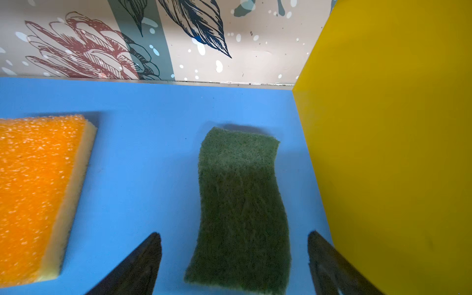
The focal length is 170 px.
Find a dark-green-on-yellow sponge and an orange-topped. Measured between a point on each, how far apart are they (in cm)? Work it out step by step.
Dark-green-on-yellow sponge: at (241, 254), depth ≈ 11.1 cm
Orange-topped: at (41, 149), depth ≈ 13.0 cm
Difference across the image ≈ 17.0 cm
Depth difference = 13.0 − 11.1 = 1.9 cm
Total distance = √(difference across the image² + depth difference²) = √(17.0² + 1.9²) = 17.1 cm
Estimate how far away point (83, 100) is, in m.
0.179
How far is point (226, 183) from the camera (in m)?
0.130
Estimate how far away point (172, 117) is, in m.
0.181
